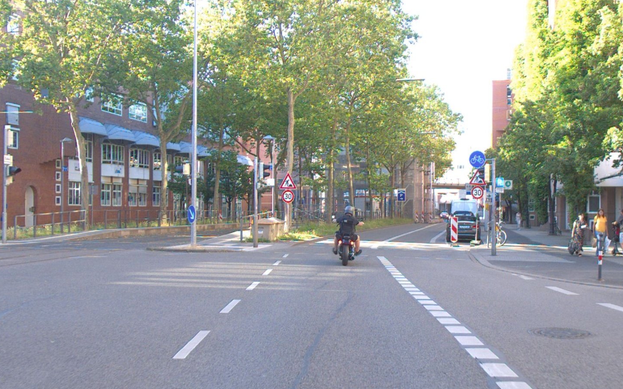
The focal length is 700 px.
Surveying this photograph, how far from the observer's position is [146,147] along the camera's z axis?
7659 centimetres

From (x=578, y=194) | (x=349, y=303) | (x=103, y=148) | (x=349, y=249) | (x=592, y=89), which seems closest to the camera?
(x=349, y=303)

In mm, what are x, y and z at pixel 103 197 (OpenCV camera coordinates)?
(-19916, 265, 68362)

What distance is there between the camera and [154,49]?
36256 mm

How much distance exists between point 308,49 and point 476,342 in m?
24.7

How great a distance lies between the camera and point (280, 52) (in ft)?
115

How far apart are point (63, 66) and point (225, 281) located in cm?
2779

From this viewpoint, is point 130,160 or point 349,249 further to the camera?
point 130,160

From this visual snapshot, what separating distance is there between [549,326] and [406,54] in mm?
41180

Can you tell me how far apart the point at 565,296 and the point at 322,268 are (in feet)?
23.0

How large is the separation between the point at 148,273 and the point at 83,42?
2365cm

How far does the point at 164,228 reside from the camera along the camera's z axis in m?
42.5

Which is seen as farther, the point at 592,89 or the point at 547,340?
the point at 592,89

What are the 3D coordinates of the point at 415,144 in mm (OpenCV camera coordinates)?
(11764, -5441, 78818)

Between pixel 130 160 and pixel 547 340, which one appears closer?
pixel 547 340

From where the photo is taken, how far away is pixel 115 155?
229ft

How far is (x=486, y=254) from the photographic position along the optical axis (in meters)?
24.6

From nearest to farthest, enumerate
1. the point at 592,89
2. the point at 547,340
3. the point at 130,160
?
1. the point at 547,340
2. the point at 592,89
3. the point at 130,160

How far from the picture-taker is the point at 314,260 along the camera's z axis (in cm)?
2077

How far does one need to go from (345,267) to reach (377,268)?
92cm

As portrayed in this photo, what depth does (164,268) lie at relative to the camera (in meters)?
17.1

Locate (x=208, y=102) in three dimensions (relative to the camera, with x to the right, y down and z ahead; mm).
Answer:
(-7759, -6620, 53693)

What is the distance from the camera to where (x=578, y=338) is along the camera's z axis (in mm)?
7890
